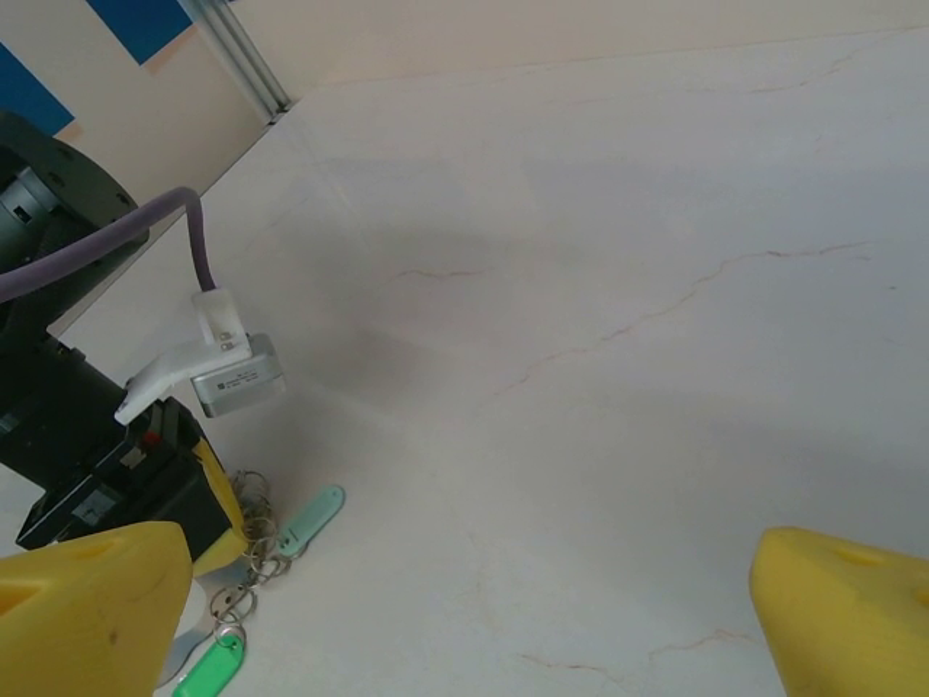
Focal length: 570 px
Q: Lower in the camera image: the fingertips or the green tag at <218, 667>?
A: the green tag at <218, 667>
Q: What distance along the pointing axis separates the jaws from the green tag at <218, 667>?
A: approximately 11.9 centimetres
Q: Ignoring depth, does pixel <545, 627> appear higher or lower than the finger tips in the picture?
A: lower
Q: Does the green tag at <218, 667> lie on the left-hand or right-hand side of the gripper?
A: left
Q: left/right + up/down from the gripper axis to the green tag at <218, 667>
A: left: 13.0 centimetres and down: 21.0 centimetres
